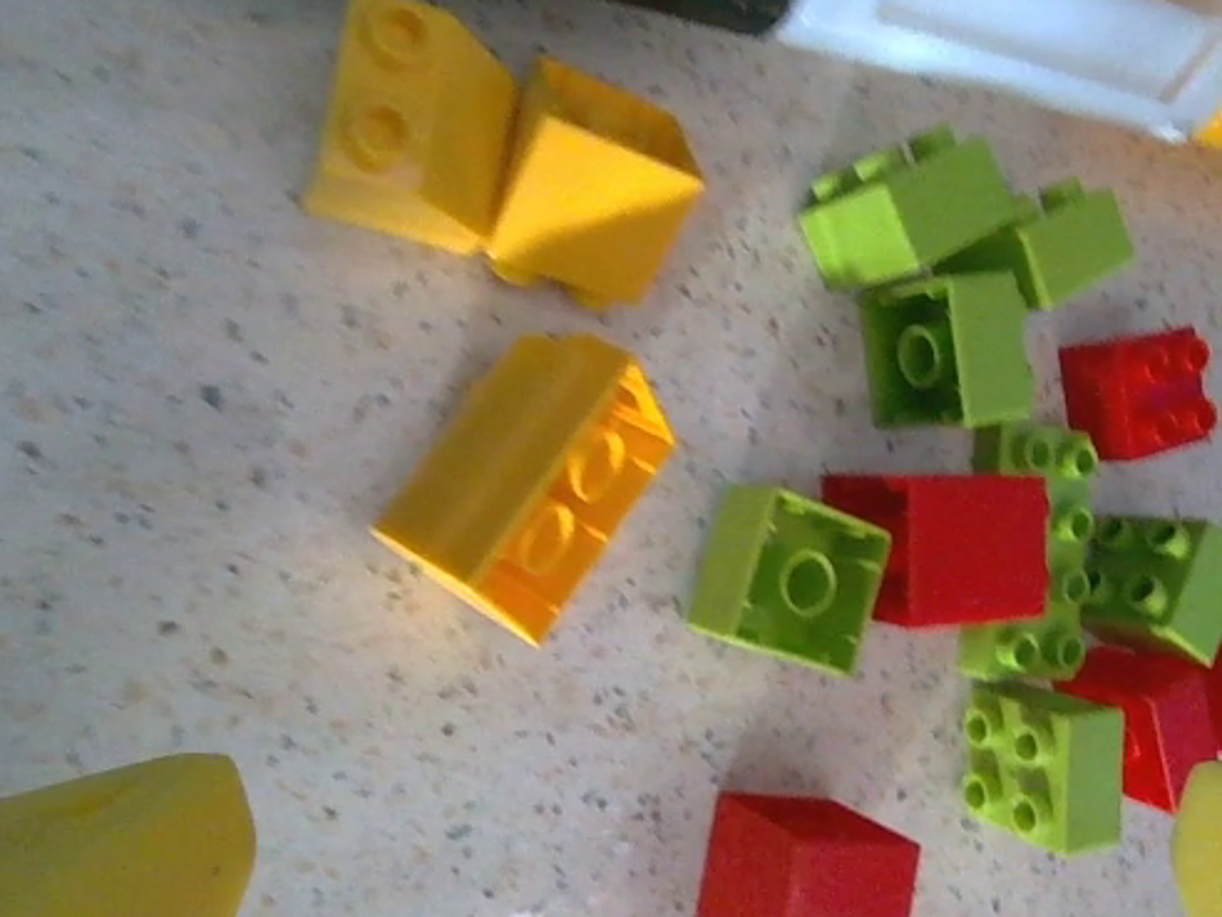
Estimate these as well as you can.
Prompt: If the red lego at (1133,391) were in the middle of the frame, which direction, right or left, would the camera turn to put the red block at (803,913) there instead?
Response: Left

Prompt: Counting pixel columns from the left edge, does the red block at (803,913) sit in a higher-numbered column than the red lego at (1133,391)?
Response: No

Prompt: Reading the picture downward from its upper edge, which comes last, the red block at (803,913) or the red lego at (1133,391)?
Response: The red block

